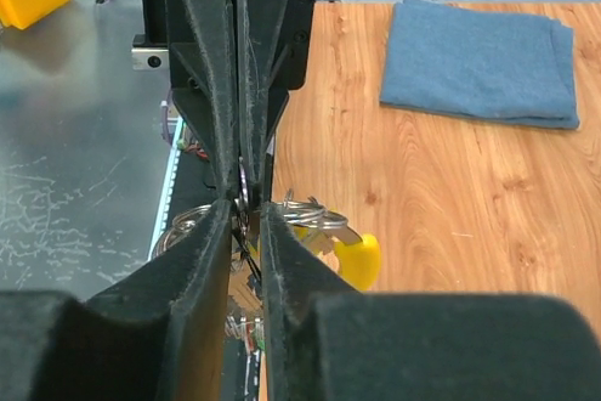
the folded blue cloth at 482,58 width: 0.241 meters.
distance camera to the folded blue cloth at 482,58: 0.635 meters.
